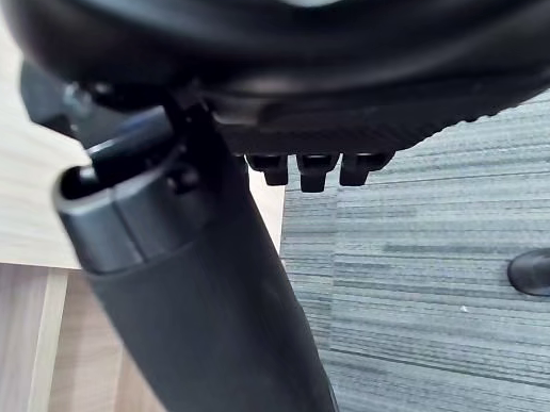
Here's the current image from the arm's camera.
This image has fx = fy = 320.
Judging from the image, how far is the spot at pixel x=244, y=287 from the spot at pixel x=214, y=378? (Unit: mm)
Around 18 millimetres.
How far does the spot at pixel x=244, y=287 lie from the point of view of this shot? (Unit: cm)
I'd say 6.2 centimetres.
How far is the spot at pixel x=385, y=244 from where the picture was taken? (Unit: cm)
Roughly 60.2 centimetres from the viewpoint.
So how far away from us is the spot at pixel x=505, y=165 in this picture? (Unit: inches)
The camera is 21.6 inches from the spot at pixel x=505, y=165.
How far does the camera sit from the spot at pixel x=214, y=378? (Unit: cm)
Looks like 6.0 centimetres.
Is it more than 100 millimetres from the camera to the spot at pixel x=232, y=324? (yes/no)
no
